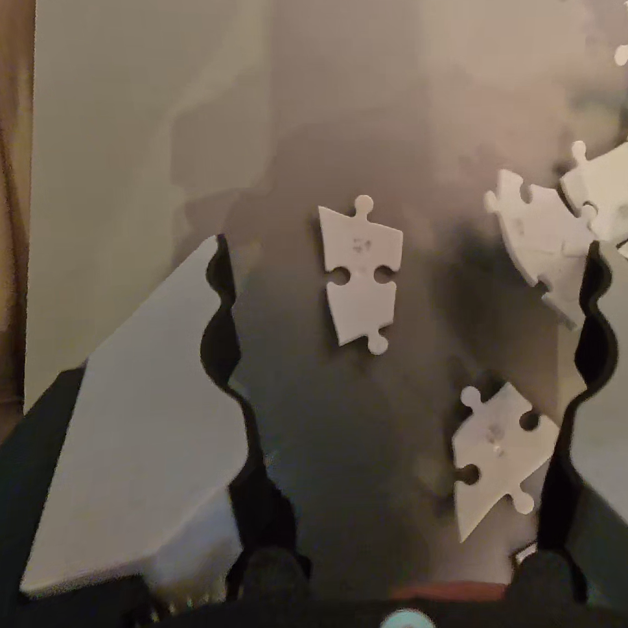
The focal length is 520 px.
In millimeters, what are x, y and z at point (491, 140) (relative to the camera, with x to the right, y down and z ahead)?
(57, -55, 154)

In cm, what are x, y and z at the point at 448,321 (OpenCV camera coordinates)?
(4.1, 0.2, 14.8)

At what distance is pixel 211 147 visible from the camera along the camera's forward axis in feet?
0.530

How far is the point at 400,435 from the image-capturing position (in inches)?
5.74

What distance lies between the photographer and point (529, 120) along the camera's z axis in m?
0.153

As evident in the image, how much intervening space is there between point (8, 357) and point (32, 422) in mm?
121

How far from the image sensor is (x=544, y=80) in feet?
0.507

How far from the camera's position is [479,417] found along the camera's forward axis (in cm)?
14.2

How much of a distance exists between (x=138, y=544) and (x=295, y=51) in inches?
5.75

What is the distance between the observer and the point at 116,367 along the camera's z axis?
0.095m

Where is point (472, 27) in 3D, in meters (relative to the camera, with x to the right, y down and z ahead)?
(0.053, -0.094, 0.159)

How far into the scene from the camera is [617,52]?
0.456 ft

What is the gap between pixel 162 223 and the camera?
160 millimetres

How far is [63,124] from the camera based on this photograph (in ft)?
0.546
